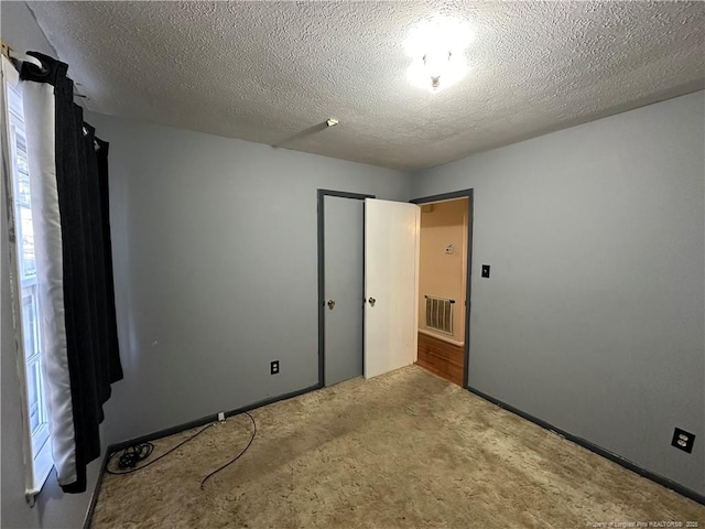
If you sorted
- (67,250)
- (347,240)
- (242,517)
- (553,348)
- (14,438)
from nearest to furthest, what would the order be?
(14,438) < (67,250) < (242,517) < (553,348) < (347,240)

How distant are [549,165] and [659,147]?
61 cm

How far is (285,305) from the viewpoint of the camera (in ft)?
8.80

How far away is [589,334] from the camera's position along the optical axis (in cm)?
208

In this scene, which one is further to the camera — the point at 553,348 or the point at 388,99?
the point at 553,348

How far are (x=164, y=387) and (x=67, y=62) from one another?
2101 millimetres

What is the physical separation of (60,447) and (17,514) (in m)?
0.21

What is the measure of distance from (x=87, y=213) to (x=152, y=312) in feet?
3.18

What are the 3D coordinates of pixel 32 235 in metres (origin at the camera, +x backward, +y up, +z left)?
(-1.11, 0.11, 1.26)

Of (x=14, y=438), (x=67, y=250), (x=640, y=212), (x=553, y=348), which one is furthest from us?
(x=553, y=348)

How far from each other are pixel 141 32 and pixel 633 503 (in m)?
3.48

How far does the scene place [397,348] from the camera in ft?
11.2

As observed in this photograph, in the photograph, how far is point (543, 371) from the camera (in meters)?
2.34

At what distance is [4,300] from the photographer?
0.88 m

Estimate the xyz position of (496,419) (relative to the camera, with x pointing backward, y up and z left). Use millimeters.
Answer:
(-2453, -1348, -1252)

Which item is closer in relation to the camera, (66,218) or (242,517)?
(66,218)

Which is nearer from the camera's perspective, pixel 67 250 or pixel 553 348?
pixel 67 250

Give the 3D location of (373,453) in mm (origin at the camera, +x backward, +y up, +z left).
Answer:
(-2033, -1363, -155)

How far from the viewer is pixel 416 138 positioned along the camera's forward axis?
7.66ft

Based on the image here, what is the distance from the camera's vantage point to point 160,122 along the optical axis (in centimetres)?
204

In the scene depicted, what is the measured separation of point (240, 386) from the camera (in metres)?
2.50

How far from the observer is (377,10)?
1.05 metres

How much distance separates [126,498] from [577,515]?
2591 mm
